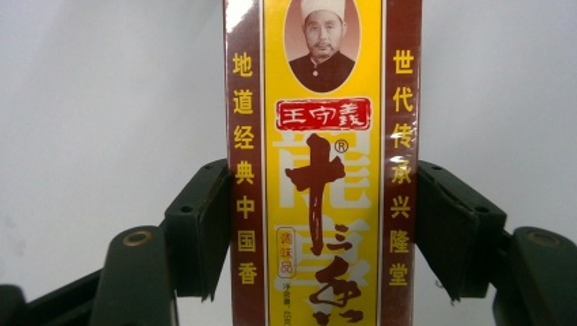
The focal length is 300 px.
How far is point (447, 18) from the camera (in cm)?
16.8
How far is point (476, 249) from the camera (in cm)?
6.2
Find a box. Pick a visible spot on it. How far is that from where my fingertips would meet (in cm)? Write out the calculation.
Where the fingertips would meet: at (313, 182), depth ~ 11.4 cm
Box: at (323, 55), depth ~ 8.0 cm
Forward = object depth - fingertip depth = 8.0 - 11.4 = -3.4 cm
Right of the fingertips ~ 0.0 cm
Down from the fingertips ~ -3.7 cm
Distance = sqrt(forward**2 + right**2 + down**2) = sqrt((-3.4)**2 + 0.0**2 + (-3.7)**2) = 5.0 cm
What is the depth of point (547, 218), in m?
0.152
